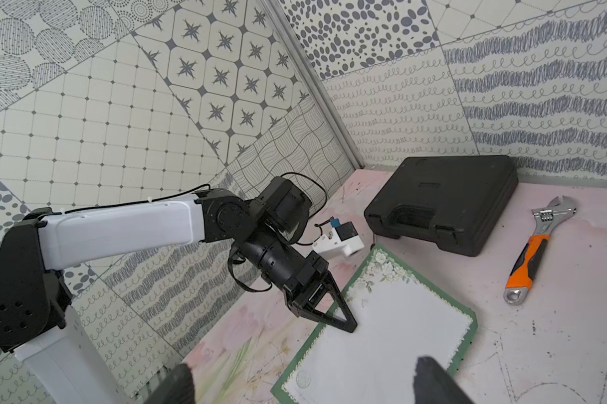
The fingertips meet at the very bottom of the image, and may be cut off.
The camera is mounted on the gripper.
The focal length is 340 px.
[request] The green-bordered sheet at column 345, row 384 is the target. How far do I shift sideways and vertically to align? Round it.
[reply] right: 6 cm, down: 34 cm
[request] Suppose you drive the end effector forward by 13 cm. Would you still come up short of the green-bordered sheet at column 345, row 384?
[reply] yes
